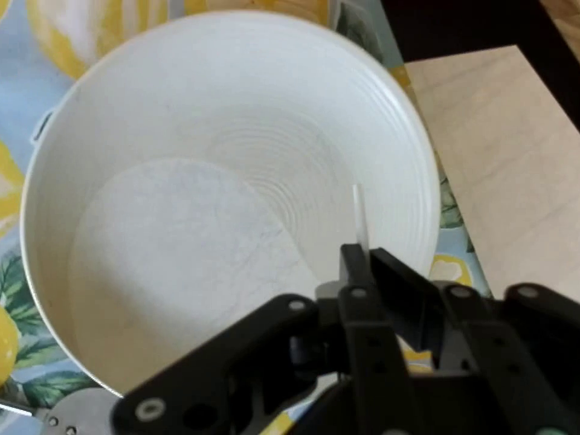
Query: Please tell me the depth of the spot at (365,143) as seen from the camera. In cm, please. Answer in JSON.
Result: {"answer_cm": 25.6}
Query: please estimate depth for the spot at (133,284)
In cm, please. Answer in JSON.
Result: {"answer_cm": 24.4}
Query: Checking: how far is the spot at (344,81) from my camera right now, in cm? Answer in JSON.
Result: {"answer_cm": 23.6}
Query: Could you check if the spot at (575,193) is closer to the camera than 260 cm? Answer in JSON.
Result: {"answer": true}
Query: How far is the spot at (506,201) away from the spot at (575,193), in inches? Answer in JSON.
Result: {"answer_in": 9.5}
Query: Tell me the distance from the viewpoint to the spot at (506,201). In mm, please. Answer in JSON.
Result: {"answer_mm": 1269}
